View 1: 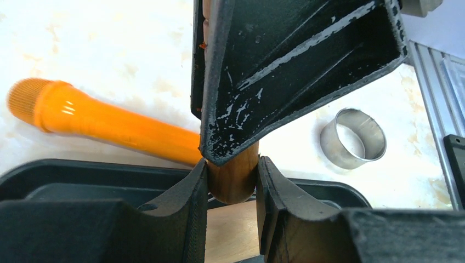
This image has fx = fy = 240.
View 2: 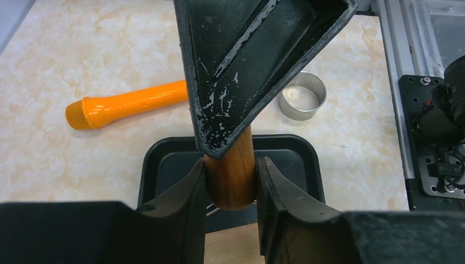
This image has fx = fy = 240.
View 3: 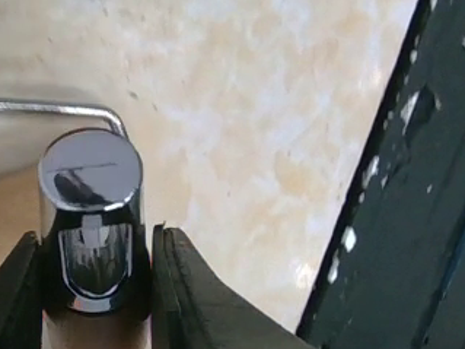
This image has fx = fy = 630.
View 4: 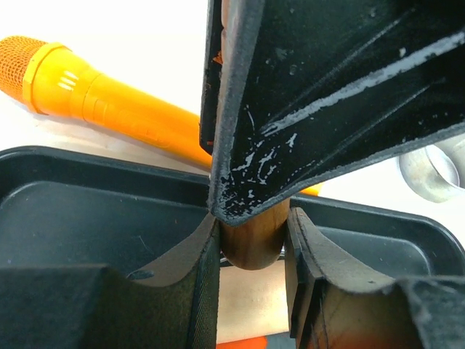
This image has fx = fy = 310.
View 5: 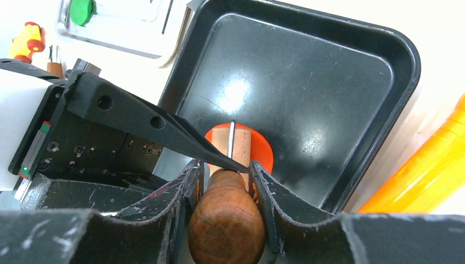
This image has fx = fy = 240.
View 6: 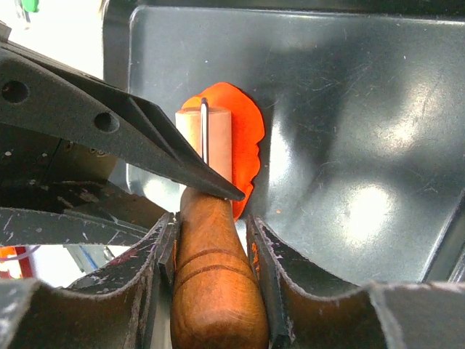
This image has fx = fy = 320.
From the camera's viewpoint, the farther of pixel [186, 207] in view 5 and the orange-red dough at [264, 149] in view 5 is the orange-red dough at [264, 149] in view 5.
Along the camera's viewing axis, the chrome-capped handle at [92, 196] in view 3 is 4.2 in out.
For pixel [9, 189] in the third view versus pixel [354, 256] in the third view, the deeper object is pixel [354, 256] in the third view.
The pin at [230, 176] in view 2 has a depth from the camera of 4.8 in.
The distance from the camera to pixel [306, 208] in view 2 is 2.8 in.
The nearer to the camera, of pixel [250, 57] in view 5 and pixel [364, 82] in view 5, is pixel [364, 82] in view 5.
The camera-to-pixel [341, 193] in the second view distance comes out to 13.0 in.
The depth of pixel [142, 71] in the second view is 16.5 in.
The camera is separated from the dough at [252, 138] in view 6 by 8.9 in.
